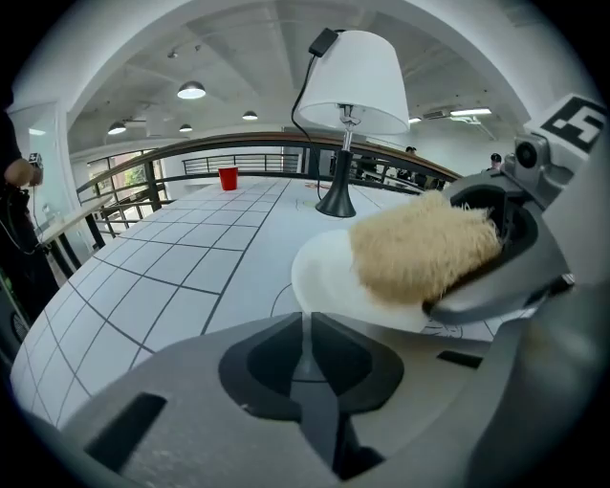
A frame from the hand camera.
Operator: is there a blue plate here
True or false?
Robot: False
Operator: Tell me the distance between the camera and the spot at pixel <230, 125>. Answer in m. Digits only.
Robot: 4.05
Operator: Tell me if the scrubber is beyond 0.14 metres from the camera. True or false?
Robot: False
